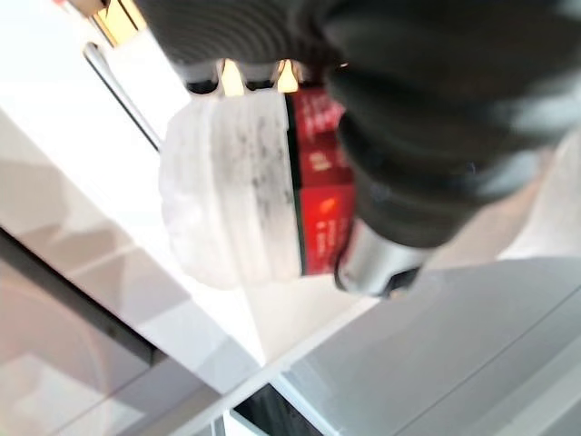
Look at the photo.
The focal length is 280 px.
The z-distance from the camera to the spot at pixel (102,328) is 20 centimetres.
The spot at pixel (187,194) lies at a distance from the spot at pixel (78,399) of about 23 centimetres.
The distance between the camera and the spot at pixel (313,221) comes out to 9 centimetres.
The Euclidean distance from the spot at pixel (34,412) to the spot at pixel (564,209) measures 32 centimetres.
